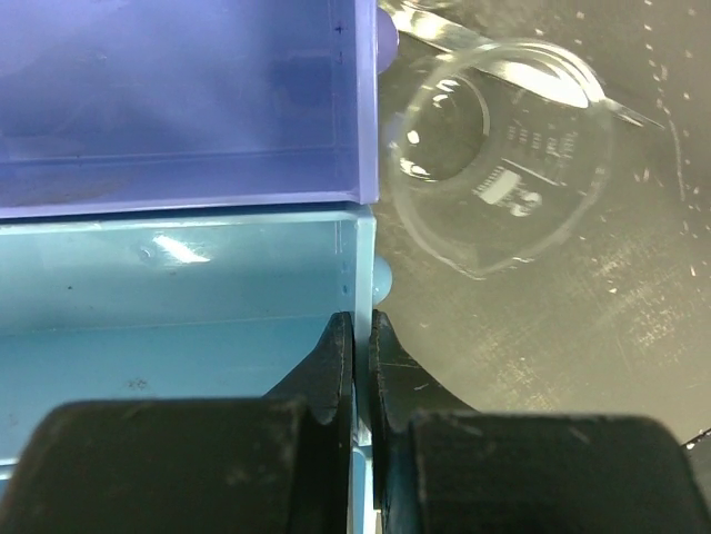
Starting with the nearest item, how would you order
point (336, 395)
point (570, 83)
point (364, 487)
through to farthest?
1. point (336, 395)
2. point (364, 487)
3. point (570, 83)

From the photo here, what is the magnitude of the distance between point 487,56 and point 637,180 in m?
0.090

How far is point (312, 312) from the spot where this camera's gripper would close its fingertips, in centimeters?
3.8

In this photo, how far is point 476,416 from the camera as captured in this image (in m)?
0.033

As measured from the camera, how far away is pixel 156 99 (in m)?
0.154

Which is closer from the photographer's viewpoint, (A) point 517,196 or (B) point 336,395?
(B) point 336,395

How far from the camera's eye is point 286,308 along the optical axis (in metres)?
0.180

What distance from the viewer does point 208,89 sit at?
15.3cm

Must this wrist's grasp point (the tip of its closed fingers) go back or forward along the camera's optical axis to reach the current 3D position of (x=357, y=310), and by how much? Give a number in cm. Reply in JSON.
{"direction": "back", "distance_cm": 4.0}

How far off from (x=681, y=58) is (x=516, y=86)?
6.8 centimetres

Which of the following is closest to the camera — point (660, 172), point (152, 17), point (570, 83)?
point (152, 17)

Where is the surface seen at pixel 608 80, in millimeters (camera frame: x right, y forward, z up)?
(98, 171, 74)

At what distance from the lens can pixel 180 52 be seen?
0.487 ft

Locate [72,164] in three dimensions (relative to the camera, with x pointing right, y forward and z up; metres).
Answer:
(-0.105, 0.156, 0.038)

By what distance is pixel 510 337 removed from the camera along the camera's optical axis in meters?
0.218

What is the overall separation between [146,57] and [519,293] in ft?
0.598

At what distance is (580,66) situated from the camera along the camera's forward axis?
16.7cm

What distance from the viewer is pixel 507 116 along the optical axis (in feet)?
0.565

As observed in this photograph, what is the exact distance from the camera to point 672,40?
167 mm

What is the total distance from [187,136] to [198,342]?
3.08 inches

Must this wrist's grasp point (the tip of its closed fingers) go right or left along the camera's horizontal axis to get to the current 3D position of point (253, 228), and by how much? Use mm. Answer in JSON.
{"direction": "left", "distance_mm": 42}

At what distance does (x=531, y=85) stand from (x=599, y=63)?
2.8cm

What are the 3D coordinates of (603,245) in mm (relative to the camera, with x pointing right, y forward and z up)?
(113, 202, 10)

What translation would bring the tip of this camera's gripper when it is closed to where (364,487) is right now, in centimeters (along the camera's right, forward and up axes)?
(0.0, -2.6, -4.3)

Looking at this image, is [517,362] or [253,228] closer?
[253,228]

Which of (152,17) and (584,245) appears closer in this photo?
(152,17)

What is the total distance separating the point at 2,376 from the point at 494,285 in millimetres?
202
